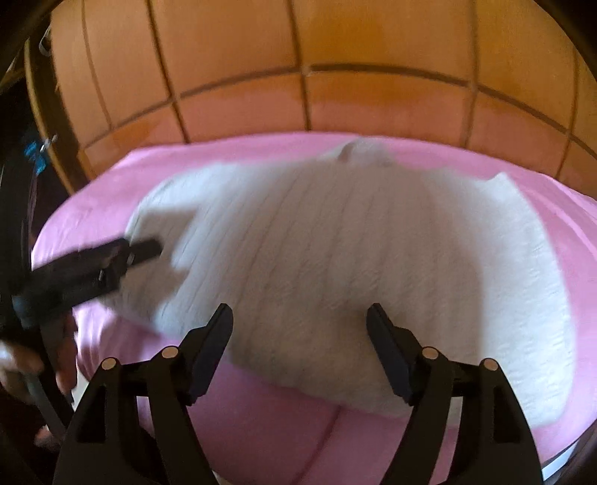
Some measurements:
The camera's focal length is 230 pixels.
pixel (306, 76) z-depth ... 41 centimetres
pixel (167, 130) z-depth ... 59 centimetres
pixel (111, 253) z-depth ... 15 centimetres
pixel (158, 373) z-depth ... 6 centimetres
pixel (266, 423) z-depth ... 13 centimetres
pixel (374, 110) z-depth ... 44 centimetres
